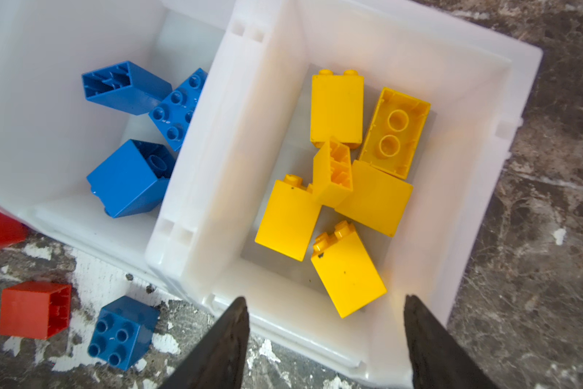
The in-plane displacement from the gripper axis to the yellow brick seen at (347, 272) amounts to 0.015 m right and 0.030 m down.
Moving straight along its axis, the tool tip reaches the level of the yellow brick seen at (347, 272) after 0.044 m.
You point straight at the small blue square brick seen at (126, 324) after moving 0.138 m left and 0.080 m down.
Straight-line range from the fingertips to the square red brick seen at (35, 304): 0.232 m.
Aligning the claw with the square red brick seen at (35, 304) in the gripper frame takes 0.211 m left and 0.076 m down.
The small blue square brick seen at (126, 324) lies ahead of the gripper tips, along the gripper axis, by 0.048 m.
